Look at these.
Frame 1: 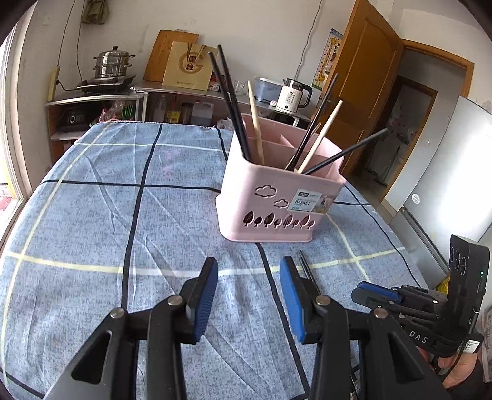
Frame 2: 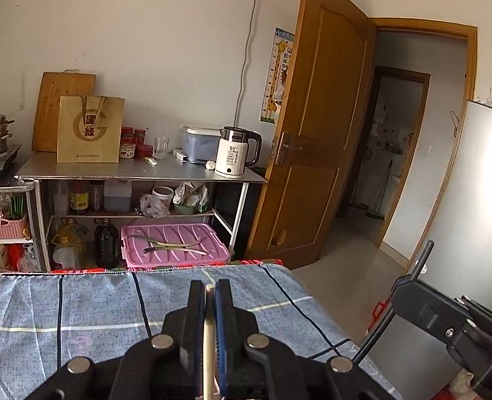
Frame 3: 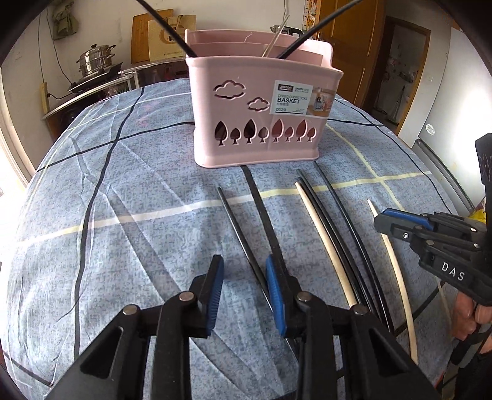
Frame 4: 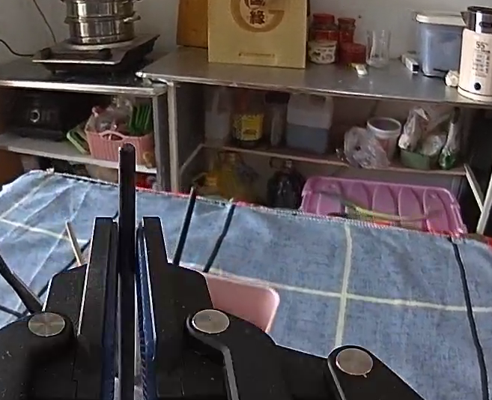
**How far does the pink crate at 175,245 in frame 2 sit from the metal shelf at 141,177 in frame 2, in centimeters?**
42.7 cm

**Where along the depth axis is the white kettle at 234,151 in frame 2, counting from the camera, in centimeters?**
126.9 cm

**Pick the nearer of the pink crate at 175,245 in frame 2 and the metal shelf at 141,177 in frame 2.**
the metal shelf

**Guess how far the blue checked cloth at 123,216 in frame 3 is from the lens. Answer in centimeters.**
14.2 cm

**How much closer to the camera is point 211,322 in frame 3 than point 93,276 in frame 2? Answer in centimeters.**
40.7 cm

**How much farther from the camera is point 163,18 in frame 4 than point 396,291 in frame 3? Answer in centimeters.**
151.6 cm

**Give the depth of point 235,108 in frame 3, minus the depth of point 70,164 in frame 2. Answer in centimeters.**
-90.1 cm

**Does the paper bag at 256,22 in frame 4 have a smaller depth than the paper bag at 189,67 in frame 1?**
no

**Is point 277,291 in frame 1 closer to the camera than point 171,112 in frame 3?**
yes

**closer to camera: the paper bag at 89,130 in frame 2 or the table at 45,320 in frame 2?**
the table

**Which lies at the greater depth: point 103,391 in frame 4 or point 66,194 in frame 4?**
point 66,194 in frame 4

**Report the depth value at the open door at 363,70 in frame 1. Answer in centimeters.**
111.2 cm

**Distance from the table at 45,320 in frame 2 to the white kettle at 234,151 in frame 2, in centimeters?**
106.7 cm

